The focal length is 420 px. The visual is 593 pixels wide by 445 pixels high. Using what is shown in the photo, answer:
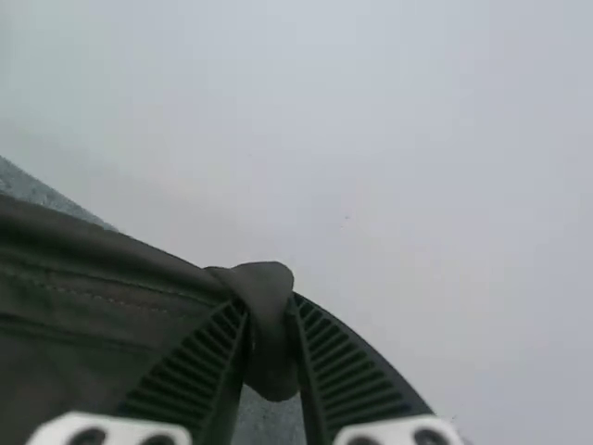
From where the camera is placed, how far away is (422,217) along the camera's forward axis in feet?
0.855

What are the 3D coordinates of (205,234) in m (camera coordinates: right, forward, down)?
(-0.074, 0.307, 0.008)

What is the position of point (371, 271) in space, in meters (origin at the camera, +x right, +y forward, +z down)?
(0.046, 0.295, 0.034)

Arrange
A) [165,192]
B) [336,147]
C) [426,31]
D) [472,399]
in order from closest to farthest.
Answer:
[426,31] → [336,147] → [165,192] → [472,399]

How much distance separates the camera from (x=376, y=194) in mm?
259

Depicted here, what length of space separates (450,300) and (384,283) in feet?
0.156

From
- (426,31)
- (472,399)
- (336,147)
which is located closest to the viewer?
(426,31)

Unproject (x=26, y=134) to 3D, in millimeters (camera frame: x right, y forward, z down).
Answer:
(-195, 291, -61)

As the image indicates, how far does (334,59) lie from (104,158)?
0.566 ft

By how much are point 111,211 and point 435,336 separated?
261 millimetres

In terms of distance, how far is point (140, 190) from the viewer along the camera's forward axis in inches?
11.70

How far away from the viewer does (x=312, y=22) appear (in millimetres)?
220

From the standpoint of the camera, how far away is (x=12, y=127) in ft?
0.952

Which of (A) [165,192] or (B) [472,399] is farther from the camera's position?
(B) [472,399]

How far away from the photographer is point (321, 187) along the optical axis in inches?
10.41

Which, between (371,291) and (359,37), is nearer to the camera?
(359,37)

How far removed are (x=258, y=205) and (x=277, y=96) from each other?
0.246 ft

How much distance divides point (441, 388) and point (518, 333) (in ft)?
0.280

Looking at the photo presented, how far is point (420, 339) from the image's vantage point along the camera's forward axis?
1.055ft

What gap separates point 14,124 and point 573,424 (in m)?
0.481

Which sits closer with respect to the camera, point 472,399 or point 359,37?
point 359,37

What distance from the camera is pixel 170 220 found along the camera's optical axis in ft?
1.006

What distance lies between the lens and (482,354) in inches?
12.46
